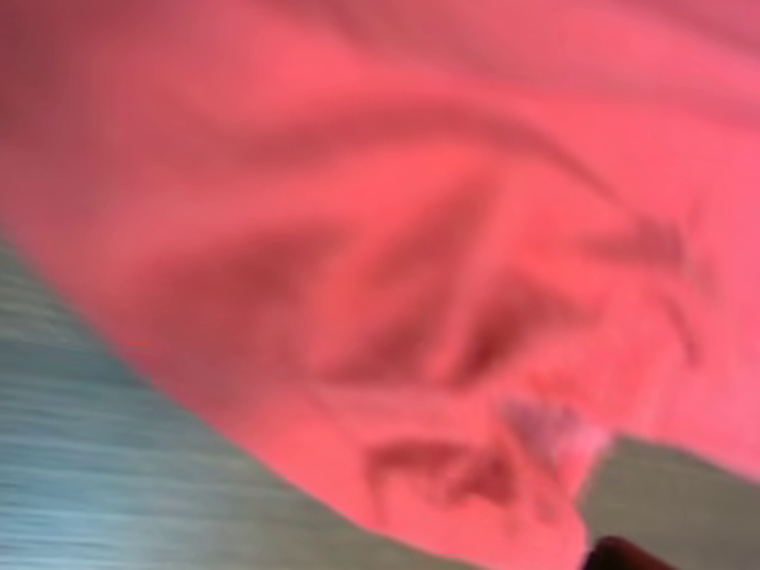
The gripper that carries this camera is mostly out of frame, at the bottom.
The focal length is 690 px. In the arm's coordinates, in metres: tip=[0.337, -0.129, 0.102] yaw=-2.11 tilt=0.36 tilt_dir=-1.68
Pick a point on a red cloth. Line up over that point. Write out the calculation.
Red cloth: pixel (486, 199)
Spot straight below the gripper: (160, 320)
Gap right in the picture ≈ 0.104 m
Gap up in the picture ≈ 0.031 m
Picture right, in the arm's axes = (cos(yaw), sin(yaw)) = (cos(-2.11), sin(-2.11)) = (-0.513, -0.858)
Picture up, in the arm's axes = (-sin(yaw), cos(yaw)) = (0.858, -0.513)
Move = gap right × picture right + gap up × picture up = 0.104 × (-0.513, -0.858) + 0.031 × (0.858, -0.513) = (-0.027, -0.105) m
Goal = tip + move = (0.337, -0.129) + (-0.027, -0.105) = (0.310, -0.234) m
Distance to move = √((-0.027)² + (-0.105)²) = 0.108 m
Lined up to begin with (within 0.02 m)? 0.108 ≥ 0.02, so no
